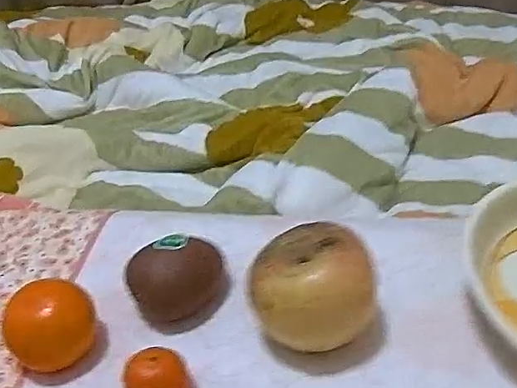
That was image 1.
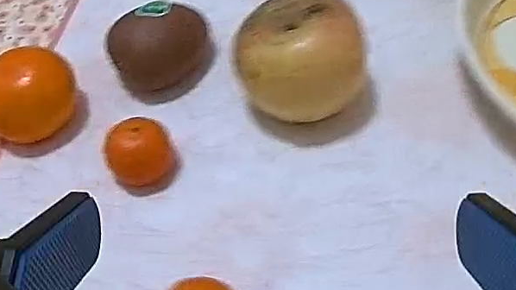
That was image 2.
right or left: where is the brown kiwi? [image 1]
left

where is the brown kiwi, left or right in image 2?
left

